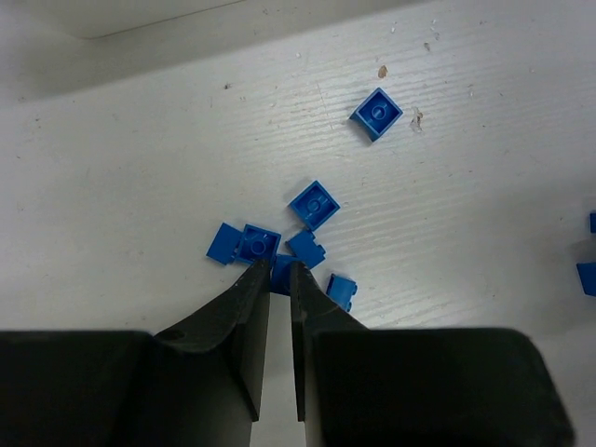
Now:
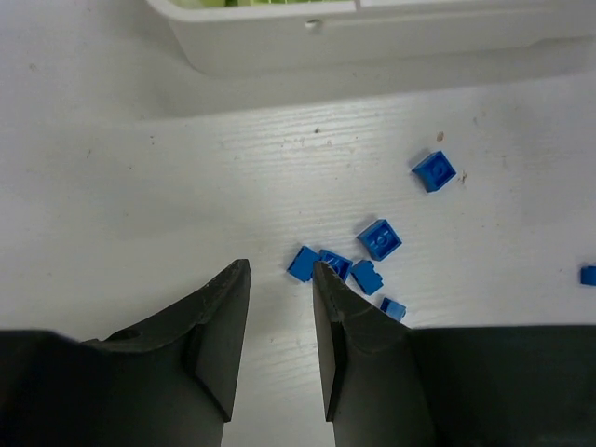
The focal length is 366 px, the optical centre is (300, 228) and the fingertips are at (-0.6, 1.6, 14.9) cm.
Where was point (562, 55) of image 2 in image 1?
out of view
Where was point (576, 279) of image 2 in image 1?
[586, 227]
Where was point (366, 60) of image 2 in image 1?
out of view
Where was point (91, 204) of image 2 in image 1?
out of view
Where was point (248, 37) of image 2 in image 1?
out of view
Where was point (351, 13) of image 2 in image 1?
out of view
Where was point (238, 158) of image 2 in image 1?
[138, 131]
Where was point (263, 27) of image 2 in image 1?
out of view
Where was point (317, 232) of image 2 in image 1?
[239, 205]
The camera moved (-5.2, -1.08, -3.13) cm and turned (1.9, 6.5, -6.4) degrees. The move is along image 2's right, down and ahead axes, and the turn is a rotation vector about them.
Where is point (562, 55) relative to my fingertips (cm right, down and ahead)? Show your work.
In image 1: out of view, so can't triangulate
Estimated depth ≈ 21.7 cm
Right of the camera ≈ 15.8 cm
Down from the camera ≈ -10.4 cm
Offset = (right, down, depth) - fingertips = (15.8, -10.4, 21.7) - (-0.6, 1.6, 14.9) = (16.4, -12.0, 6.8) cm
Is that point where the fingertips would close? no
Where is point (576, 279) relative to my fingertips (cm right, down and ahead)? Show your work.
In image 1: (586, 227)
Lens distortion: small
Corrected for the turn = (586, 227) rotated by (-1.9, -6.5, 6.4) degrees = (523, 266)
Disparity in x = 523 - 576 = -53 px
Pixels from centre = 523 - 300 = 223 px
Depth = (focal length × move right - pixels from centre × move ahead) / disparity = (366 × (-5.2) - 223 × (-3.13)) / (-53) = (-1903.2 - (-697.99)) / (-53) = -1205.21 / (-53) = 22.7 cm
Right of the camera ≈ 17.5 cm
Down from the camera ≈ 3.2 cm
Offset = (right, down, depth) - fingertips = (17.5, 3.2, 22.7) - (-0.6, 1.6, 14.9) = (18.1, 1.6, 7.8) cm
Is that point where the fingertips would close? no
